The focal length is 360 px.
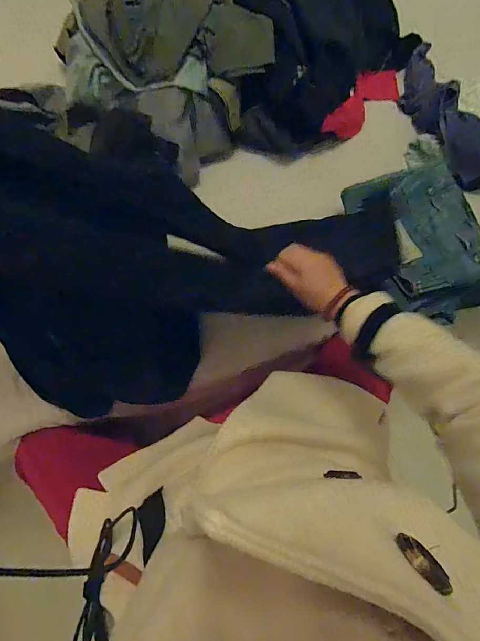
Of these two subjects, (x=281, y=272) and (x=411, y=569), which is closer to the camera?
(x=411, y=569)

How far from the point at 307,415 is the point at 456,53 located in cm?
117.5

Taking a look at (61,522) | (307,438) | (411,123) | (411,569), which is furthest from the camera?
(411,123)

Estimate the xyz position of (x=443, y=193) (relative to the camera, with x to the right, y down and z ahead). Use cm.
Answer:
(37.1, -23.1, 66.1)

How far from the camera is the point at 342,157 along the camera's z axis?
2.538 feet

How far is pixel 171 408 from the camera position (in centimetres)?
65.7

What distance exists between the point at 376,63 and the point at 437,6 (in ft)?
1.599

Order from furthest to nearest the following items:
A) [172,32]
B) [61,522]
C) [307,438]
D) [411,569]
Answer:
[172,32] → [61,522] → [307,438] → [411,569]

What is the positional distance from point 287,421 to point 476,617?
1.095 ft

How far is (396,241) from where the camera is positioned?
63.1 centimetres

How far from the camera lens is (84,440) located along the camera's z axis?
646mm

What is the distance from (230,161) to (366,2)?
49.0cm

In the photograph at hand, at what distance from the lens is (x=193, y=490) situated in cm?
43.0

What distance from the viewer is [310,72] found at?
0.711 meters

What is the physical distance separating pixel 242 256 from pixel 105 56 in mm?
493

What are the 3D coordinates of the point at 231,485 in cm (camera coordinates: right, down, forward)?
(-1.0, 19.0, 42.1)

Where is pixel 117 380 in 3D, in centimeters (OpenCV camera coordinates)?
(-21.2, 10.4, 62.7)

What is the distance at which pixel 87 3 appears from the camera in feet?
2.263

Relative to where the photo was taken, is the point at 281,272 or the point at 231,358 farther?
the point at 231,358

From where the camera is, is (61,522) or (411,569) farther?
(61,522)

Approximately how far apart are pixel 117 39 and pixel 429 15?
3.125 feet

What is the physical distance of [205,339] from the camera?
2.158 feet

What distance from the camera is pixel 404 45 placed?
2.698 feet
